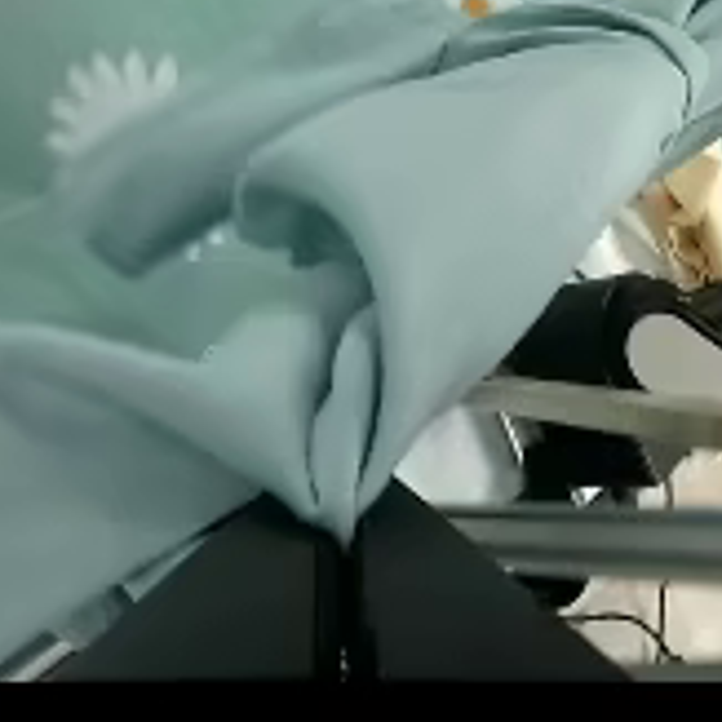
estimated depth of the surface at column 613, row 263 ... 78.3 cm
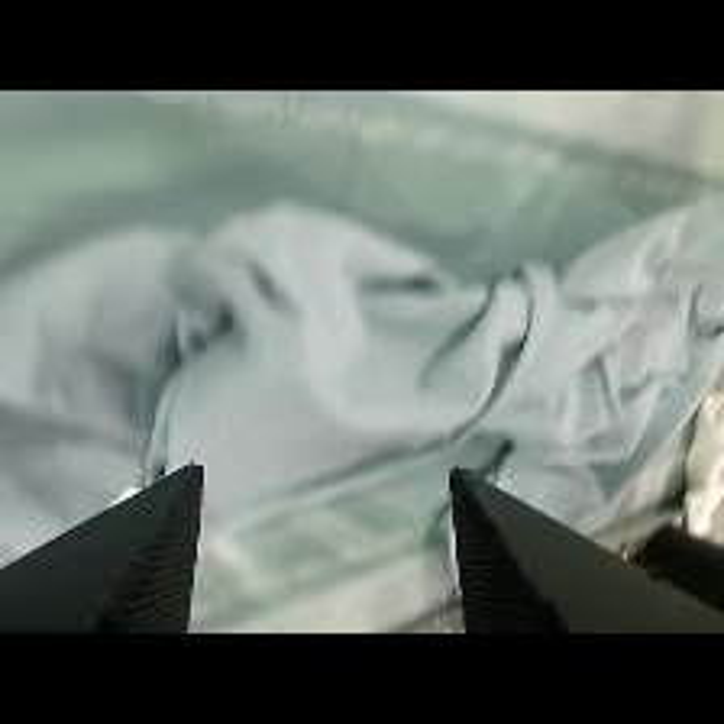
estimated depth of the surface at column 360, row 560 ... 41.2 cm
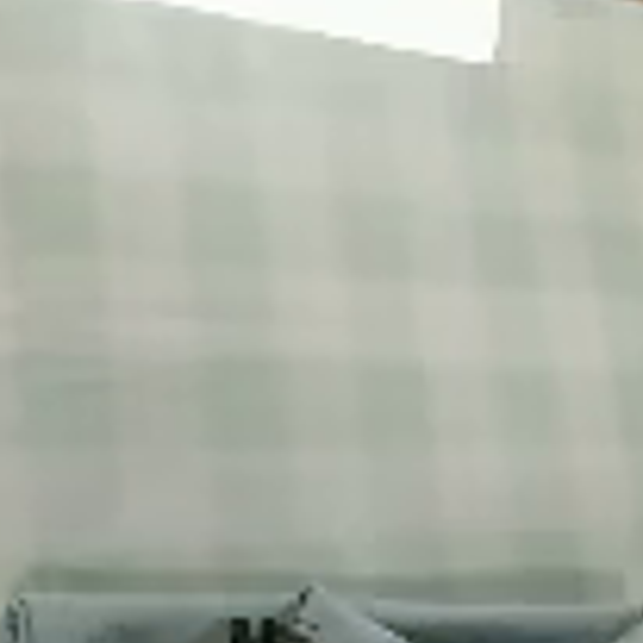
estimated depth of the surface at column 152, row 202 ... 60.7 cm
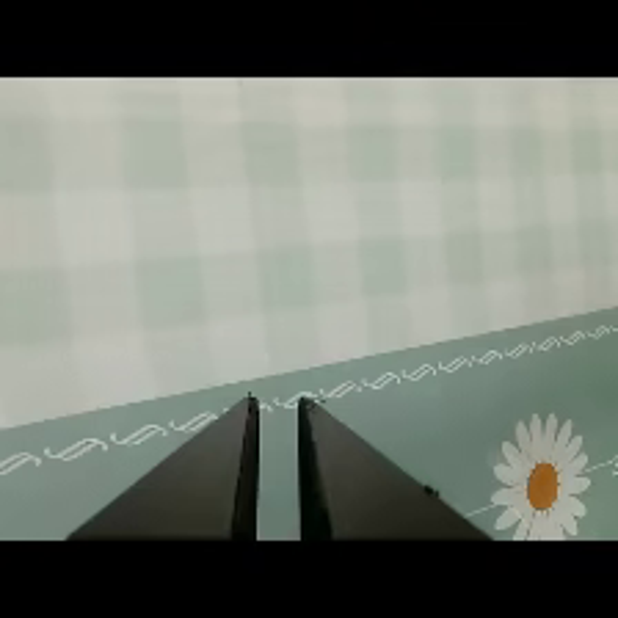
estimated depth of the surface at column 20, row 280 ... 33.3 cm
